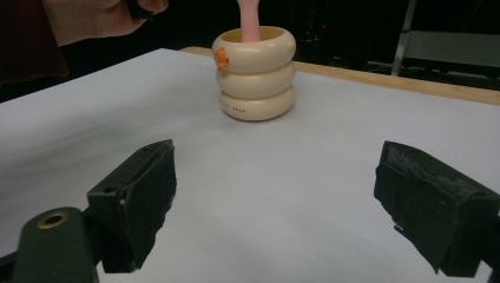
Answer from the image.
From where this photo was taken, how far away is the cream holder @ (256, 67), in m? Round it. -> Its depth is about 0.29 m.
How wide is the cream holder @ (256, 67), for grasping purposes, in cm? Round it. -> About 9 cm across.
